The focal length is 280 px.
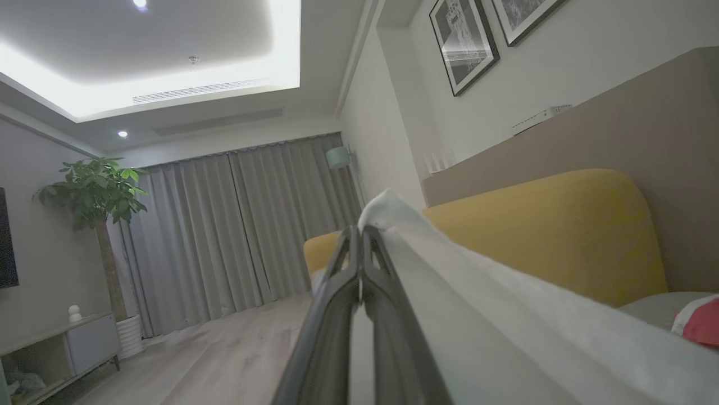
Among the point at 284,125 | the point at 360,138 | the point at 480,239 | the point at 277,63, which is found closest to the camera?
the point at 480,239

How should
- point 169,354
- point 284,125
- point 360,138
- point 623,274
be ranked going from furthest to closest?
point 284,125 > point 360,138 > point 169,354 > point 623,274

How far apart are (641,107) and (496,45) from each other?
0.949 metres

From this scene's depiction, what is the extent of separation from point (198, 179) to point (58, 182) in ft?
4.425

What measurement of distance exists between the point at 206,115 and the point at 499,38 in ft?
10.025

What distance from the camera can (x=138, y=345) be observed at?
2.534 metres

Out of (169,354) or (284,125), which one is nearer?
(169,354)

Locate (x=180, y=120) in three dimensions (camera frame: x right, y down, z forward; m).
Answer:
(-2.068, -1.083, 3.116)

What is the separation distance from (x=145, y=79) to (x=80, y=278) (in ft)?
6.420

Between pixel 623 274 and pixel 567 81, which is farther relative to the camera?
pixel 567 81

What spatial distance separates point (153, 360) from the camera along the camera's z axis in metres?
2.238

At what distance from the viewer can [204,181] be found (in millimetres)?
3519

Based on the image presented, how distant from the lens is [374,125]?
2.641 meters

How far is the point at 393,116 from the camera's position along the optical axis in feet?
7.227

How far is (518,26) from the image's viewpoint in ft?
4.115

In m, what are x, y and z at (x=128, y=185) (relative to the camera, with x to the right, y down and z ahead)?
(-2.347, -0.297, 2.725)

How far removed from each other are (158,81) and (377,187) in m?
2.420

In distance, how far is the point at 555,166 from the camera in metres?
1.006

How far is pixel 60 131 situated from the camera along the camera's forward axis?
2.563 metres

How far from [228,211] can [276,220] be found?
602 mm

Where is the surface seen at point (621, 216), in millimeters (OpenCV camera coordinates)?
(690, 6, 695)

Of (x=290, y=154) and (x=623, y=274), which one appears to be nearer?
(x=623, y=274)

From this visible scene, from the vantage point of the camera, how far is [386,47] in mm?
2099
